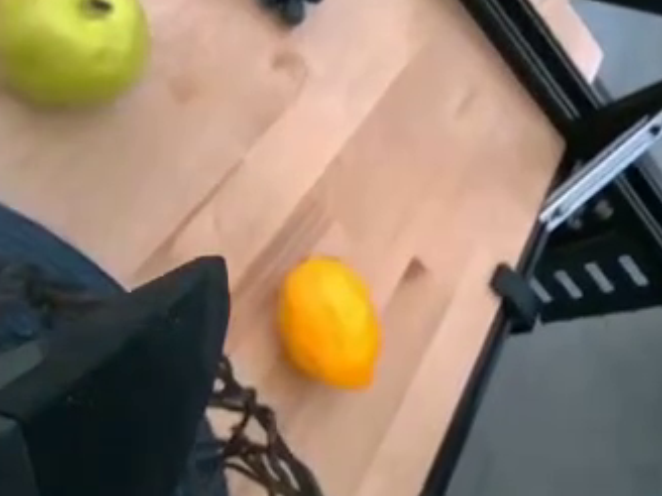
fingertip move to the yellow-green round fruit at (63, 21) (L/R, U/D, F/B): Left 16.0 cm / up 2.2 cm / forward 20.2 cm.
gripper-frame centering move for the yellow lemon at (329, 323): Left 4.7 cm / down 14.3 cm.
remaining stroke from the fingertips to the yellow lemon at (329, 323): 21.5 cm.
